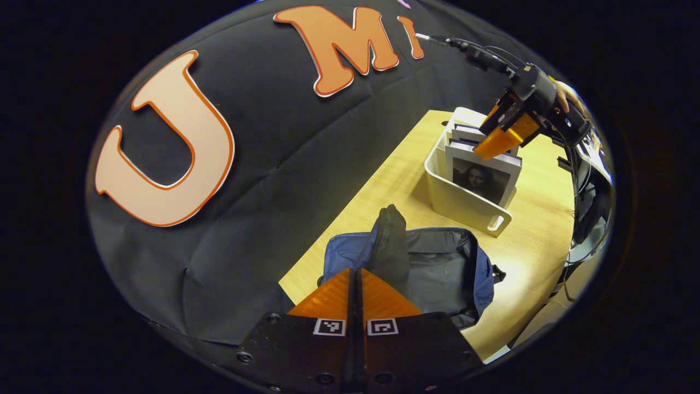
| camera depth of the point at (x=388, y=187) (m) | 0.598 |
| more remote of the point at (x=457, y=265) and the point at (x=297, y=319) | point at (x=457, y=265) |
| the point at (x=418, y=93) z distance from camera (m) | 0.603 |
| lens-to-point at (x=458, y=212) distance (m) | 0.396 |
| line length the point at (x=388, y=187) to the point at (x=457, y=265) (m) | 0.372 |
